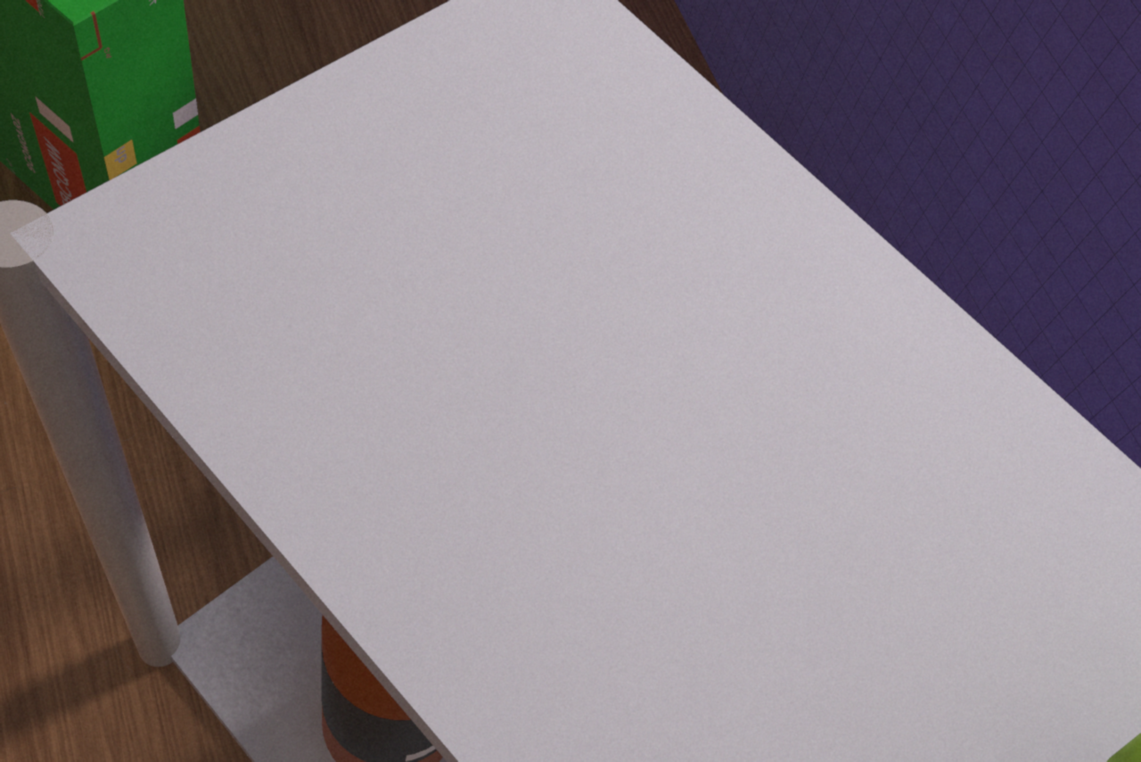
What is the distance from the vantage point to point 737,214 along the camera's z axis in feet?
1.106

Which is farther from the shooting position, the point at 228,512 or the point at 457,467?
the point at 228,512

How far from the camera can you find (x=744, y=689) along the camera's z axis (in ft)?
0.895

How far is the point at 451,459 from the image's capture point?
287mm

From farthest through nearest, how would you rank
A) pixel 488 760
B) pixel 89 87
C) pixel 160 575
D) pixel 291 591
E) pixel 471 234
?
pixel 291 591 > pixel 89 87 > pixel 160 575 > pixel 471 234 > pixel 488 760

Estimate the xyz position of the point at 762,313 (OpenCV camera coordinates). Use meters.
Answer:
(0.049, -0.017, 0.323)

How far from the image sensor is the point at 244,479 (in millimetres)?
276

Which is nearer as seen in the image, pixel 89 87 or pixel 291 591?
pixel 89 87

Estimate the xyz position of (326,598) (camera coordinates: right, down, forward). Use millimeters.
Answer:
(-52, 46, 267)

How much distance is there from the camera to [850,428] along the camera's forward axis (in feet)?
1.017

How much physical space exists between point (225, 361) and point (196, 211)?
0.043 metres

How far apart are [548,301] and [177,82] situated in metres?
0.339

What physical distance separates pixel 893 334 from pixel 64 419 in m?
0.232

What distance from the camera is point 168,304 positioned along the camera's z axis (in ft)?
0.966

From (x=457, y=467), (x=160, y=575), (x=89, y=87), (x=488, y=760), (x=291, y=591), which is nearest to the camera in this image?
(x=488, y=760)

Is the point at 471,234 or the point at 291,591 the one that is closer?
the point at 471,234

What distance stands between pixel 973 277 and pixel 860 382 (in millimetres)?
316

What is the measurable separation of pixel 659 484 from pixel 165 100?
1.266 ft

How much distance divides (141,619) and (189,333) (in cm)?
25.9

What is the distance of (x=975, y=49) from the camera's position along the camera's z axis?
56.7 cm

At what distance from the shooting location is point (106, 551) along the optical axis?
44.7 centimetres

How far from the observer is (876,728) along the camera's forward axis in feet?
0.897

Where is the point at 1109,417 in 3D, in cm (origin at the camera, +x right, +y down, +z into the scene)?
(23.2, 1.6, 54.0)
